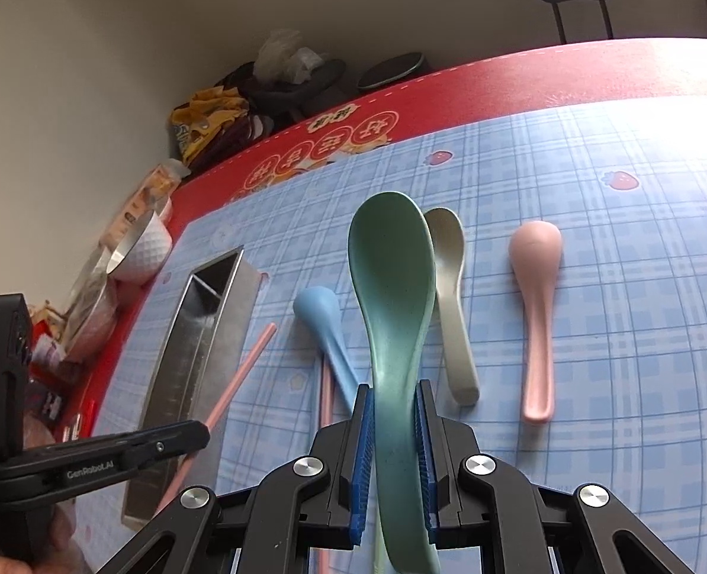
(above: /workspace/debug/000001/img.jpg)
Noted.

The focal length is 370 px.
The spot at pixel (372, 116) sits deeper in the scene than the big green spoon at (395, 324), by 37 cm.
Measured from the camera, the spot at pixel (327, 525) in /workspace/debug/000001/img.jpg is 6 cm away.
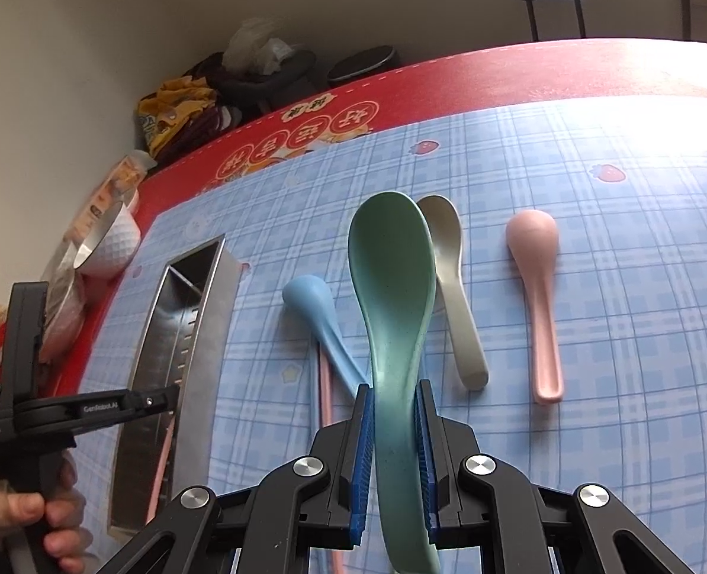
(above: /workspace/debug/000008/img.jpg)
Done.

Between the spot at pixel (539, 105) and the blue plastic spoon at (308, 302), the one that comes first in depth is the blue plastic spoon at (308, 302).
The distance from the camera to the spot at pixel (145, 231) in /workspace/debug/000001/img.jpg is 55 cm.
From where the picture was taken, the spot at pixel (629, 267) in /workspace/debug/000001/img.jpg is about 18 cm away.
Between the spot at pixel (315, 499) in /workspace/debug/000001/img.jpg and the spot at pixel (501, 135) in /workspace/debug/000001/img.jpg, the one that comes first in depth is the spot at pixel (315, 499) in /workspace/debug/000001/img.jpg.
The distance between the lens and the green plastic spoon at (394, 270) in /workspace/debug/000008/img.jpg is 14 cm.
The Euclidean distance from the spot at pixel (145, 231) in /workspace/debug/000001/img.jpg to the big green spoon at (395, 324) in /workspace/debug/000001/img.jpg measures 58 cm.
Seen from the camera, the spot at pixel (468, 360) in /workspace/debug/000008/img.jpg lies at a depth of 19 cm.
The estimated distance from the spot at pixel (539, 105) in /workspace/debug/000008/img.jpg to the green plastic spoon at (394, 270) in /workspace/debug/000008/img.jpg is 31 cm.
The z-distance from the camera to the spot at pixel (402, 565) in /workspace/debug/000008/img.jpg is 9 cm.
